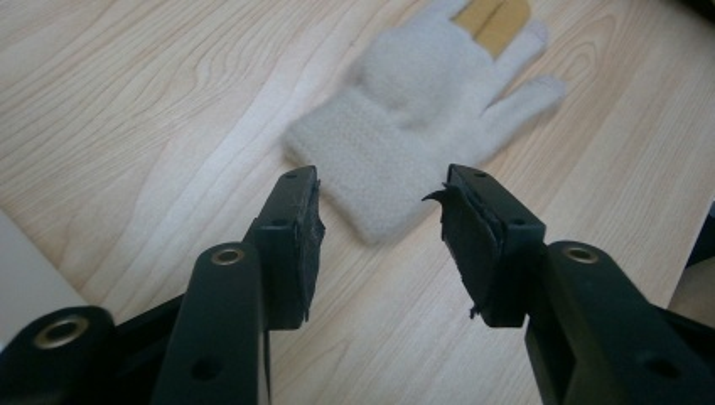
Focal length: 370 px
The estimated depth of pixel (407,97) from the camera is 18.8 cm.
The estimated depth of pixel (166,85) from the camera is 19.8 cm.
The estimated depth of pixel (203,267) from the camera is 7.2 cm.
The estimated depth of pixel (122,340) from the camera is 6.4 cm.
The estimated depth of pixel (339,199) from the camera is 17.7 cm.
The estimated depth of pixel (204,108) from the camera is 19.7 cm.
